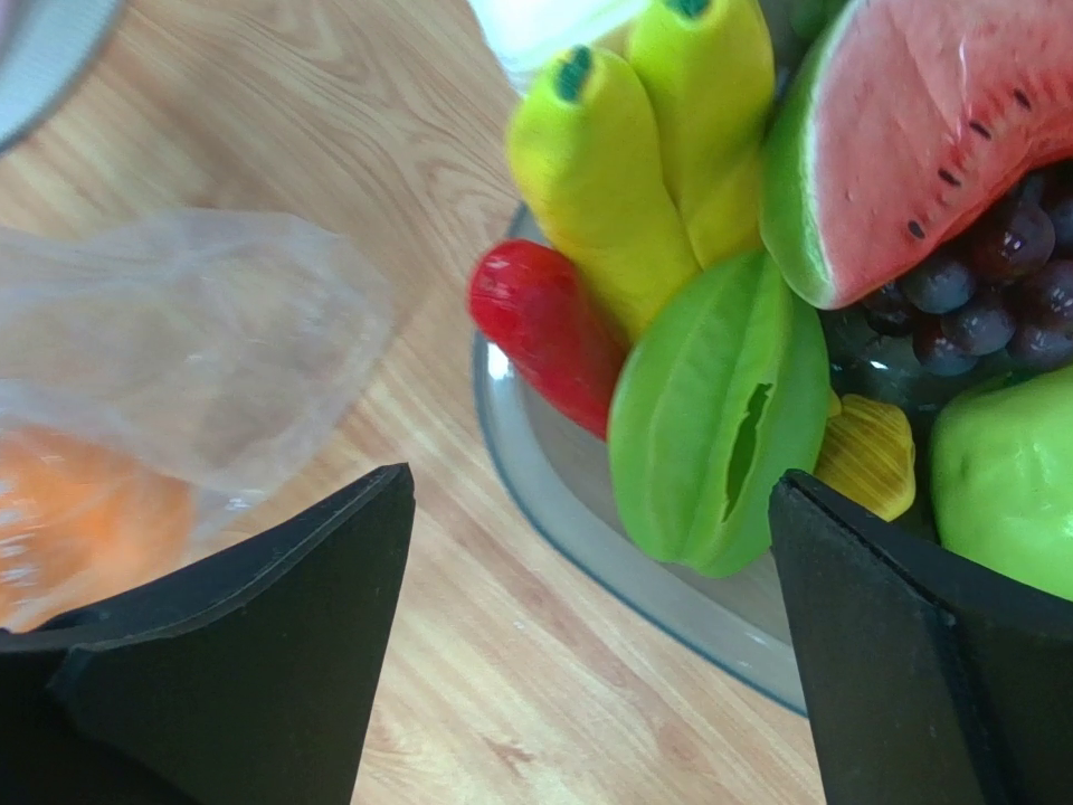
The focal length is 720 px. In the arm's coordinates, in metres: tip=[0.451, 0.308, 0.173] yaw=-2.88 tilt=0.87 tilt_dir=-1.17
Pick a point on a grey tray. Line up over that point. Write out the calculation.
Grey tray: at (588, 503)
Spot straight below the gripper: (624, 451)
Offset right in the picture ~ -0.014 m
Offset up in the picture ~ -0.018 m
Picture right, in the arm's axes = (cos(yaw), sin(yaw)) = (cos(-2.88), sin(-2.88)) = (-0.966, -0.259)
Picture up, in the arm's axes = (-sin(yaw), cos(yaw)) = (0.259, -0.966)
Move = offset right * picture right + offset up * picture up = -0.014 * (-0.966, -0.259) + (-0.018) * (0.259, -0.966) = (0.009, 0.021) m
Target = tip + move = (0.451, 0.308) + (0.009, 0.021) = (0.460, 0.329) m
Length of the move = sqrt(0.009**2 + 0.021**2) = 0.023 m
Lined up to begin with (within 0.02 m)? 0.023 >= 0.02, so no
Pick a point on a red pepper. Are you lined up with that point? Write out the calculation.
Red pepper: at (547, 328)
Spot straight below the gripper: (624, 451)
Offset right in the picture ~ -0.019 m
Offset up in the picture ~ 0.036 m
Picture right, in the arm's axes = (cos(yaw), sin(yaw)) = (cos(-2.88), sin(-2.88)) = (-0.966, -0.259)
Picture up, in the arm's axes = (-sin(yaw), cos(yaw)) = (0.259, -0.966)
Move = offset right * picture right + offset up * picture up = -0.019 * (-0.966, -0.259) + 0.036 * (0.259, -0.966) = (0.028, -0.030) m
Target = tip + move = (0.451, 0.308) + (0.028, -0.030) = (0.479, 0.278) m
Length of the move = sqrt(0.028**2 + (-0.030)**2) = 0.041 m
Lined up (within 0.02 m)? 0.041 >= 0.02, so no
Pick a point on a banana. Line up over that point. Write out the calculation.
Banana: at (638, 151)
Spot straight below the gripper: (624, 451)
Offset right in the picture ~ 0.010 m
Offset up in the picture ~ 0.071 m
Picture right, in the arm's axes = (cos(yaw), sin(yaw)) = (cos(-2.88), sin(-2.88)) = (-0.966, -0.259)
Picture up, in the arm's axes = (-sin(yaw), cos(yaw)) = (0.259, -0.966)
Move = offset right * picture right + offset up * picture up = 0.010 * (-0.966, -0.259) + 0.071 * (0.259, -0.966) = (0.009, -0.071) m
Target = tip + move = (0.451, 0.308) + (0.009, -0.071) = (0.460, 0.237) m
Length of the move = sqrt(0.009**2 + (-0.071)**2) = 0.072 m
Lined up to begin with (within 0.02 m)? 0.072 >= 0.02, so no
